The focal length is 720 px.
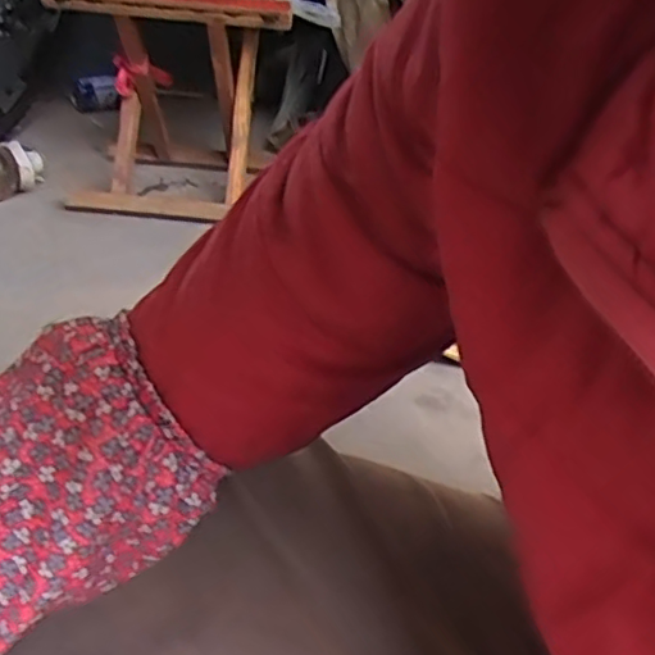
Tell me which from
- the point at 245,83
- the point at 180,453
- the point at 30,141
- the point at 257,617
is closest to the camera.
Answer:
the point at 180,453

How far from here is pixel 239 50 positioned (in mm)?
1047

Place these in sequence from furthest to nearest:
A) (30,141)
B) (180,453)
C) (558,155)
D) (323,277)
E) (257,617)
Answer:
(30,141), (257,617), (180,453), (323,277), (558,155)

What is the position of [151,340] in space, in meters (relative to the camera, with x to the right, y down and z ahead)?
(-0.075, 0.006, 0.307)

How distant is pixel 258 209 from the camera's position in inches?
10.44

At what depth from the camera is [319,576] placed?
1.269 feet

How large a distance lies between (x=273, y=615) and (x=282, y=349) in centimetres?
18.9

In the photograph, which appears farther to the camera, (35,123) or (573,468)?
(35,123)

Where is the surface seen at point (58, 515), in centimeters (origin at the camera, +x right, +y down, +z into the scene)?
(-11.7, 8.2, 30.8)

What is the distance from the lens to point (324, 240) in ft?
0.806

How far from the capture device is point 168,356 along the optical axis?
0.297 metres

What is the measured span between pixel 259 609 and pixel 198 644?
0.038 meters

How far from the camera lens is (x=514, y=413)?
0.187m

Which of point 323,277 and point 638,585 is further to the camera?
point 323,277

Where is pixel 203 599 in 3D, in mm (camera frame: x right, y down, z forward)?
(-66, 143, 374)

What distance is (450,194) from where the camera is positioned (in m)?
0.184

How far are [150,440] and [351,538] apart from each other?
0.455 feet

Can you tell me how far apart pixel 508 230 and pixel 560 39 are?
0.043m

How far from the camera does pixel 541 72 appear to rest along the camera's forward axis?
163 mm

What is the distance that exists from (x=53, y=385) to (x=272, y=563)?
15.1 cm

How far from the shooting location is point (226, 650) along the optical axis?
37.8 centimetres

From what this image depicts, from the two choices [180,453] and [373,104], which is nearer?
[373,104]
